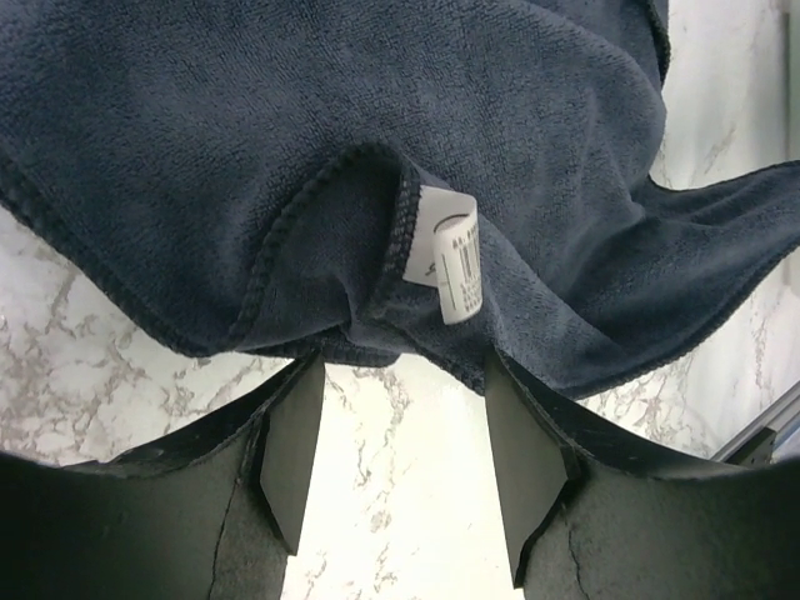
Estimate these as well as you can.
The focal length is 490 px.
Judging by the image, how wide do you think the small white label @ 445,249 is? Reply in plain English.
I'd say 0.7 inches.
What is the distance between the camera and the dark navy towel? Reply in plain English.
Its depth is about 5.1 inches.
Can you tell how far the small white label @ 445,249 is from the camera? Reply in plain English.
About 4.3 inches from the camera.
Please tell me how long the small white label @ 445,249 is. Reply in plain English.
I make the small white label @ 445,249 about 1.3 inches.
